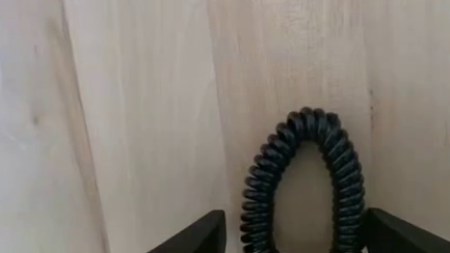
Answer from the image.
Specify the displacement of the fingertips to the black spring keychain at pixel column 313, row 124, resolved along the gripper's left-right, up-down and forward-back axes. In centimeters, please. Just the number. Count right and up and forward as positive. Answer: [+0.3, +3.4, +0.0]
